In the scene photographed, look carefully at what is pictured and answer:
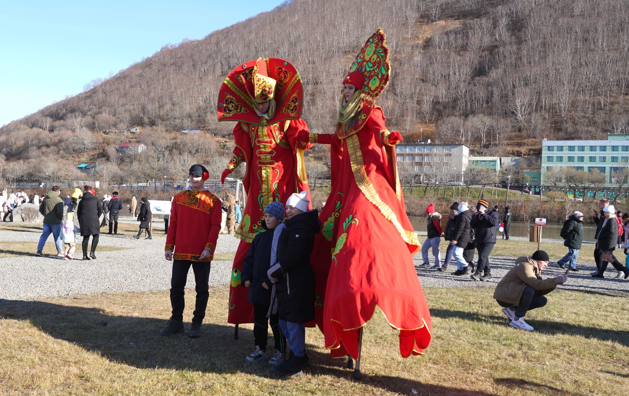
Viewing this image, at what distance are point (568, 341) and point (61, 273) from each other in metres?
9.79

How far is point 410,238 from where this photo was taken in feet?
16.1

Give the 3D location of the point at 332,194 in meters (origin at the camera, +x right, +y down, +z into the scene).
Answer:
(0.19, -0.03, 5.38)

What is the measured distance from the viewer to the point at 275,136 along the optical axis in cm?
589

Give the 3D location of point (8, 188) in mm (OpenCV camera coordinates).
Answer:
(-41842, -1268, 69812)

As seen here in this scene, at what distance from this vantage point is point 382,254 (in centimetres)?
444

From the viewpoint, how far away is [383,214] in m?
4.76

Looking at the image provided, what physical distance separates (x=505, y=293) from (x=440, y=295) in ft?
7.47

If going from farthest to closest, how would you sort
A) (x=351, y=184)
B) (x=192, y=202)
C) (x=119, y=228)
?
1. (x=119, y=228)
2. (x=192, y=202)
3. (x=351, y=184)

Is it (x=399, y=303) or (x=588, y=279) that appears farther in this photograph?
(x=588, y=279)

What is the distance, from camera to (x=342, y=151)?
5.47 m

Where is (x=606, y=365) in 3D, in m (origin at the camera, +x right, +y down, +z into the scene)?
(3.10, 1.78, 5.44)

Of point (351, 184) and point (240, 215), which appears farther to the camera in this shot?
point (240, 215)

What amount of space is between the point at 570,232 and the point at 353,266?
11378mm

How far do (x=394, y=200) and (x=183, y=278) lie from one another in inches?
107

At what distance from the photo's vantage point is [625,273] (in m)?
12.6

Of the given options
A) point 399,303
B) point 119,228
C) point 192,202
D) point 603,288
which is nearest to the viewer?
point 399,303

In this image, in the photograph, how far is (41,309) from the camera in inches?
285

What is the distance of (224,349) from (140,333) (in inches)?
47.0

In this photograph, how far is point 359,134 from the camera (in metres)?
5.22

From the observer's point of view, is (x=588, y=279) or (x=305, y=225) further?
(x=588, y=279)

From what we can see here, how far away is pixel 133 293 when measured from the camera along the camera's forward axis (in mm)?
9141

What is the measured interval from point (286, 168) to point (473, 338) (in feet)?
10.3
